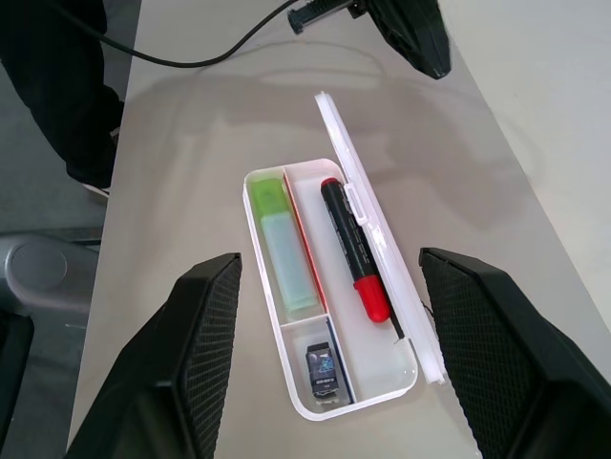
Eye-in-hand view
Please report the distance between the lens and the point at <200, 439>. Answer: 2.6 in.
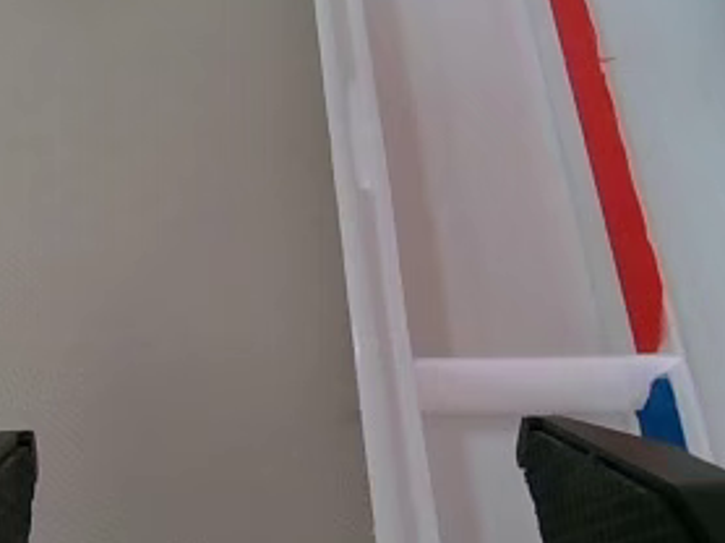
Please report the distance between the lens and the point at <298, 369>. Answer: 6.5 in.
